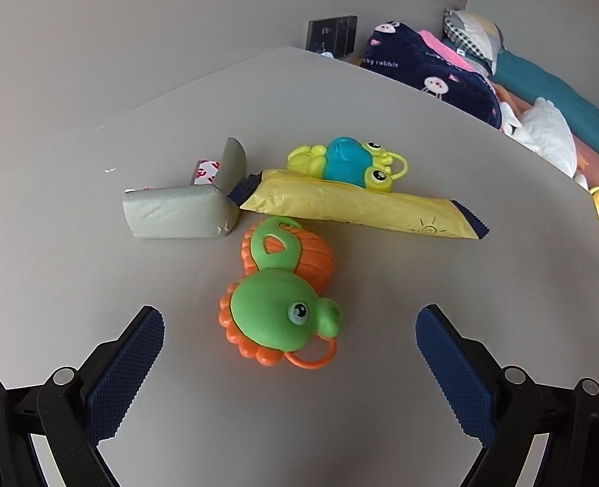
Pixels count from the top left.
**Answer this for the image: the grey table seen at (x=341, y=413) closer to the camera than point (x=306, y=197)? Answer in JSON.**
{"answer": true}

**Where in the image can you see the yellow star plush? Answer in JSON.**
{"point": null}

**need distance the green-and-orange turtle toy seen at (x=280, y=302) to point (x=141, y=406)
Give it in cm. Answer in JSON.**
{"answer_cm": 8.0}

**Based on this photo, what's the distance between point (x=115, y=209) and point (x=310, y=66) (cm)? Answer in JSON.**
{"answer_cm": 30.2}

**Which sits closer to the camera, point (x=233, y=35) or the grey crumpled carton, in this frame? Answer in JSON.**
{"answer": "grey crumpled carton"}

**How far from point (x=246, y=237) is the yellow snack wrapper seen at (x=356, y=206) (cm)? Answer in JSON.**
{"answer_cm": 5.8}

